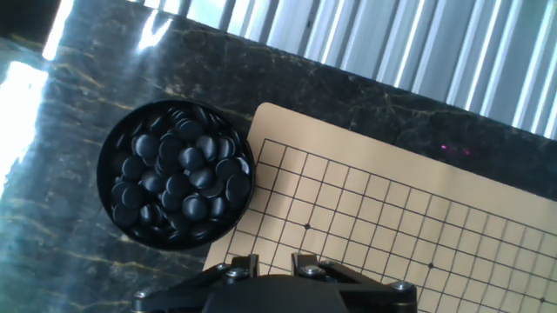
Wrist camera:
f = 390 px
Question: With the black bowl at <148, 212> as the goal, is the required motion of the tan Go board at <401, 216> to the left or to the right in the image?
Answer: left

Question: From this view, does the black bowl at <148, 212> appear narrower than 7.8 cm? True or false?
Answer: false

